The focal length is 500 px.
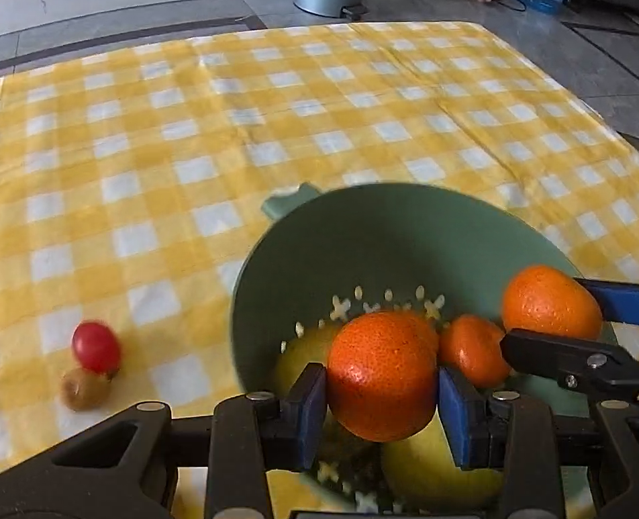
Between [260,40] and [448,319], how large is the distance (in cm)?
40.2

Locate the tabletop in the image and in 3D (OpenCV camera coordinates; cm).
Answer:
(117, 144), at (-17.4, -9.6, 39.6)

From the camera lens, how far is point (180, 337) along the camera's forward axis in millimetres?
292

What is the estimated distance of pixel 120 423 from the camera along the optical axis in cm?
9.3

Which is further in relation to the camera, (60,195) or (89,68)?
(89,68)

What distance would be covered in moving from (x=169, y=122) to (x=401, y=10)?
5.281ft

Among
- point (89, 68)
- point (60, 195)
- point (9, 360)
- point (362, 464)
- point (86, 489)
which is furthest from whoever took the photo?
point (89, 68)

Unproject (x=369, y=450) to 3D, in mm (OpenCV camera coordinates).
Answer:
(22, 92, 229)

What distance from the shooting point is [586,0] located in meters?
2.30

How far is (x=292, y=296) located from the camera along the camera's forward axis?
0.884 feet

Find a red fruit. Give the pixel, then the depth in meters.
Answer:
(97,346), 0.256 meters

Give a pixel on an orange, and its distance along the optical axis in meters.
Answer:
(382, 376), 0.140 meters

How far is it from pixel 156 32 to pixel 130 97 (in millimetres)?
1118

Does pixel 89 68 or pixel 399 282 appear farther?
pixel 89 68

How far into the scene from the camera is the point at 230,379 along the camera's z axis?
0.28 m

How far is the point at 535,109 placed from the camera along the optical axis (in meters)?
0.54

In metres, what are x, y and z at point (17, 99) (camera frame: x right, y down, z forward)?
(-0.311, -0.158, 0.422)

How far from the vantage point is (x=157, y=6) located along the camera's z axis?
1493 millimetres

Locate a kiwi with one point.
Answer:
(84, 389)

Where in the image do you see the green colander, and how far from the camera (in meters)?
[319,238], 0.276 meters

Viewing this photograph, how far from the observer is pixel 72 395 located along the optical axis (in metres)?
0.24

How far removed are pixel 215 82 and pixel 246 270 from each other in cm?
31.1
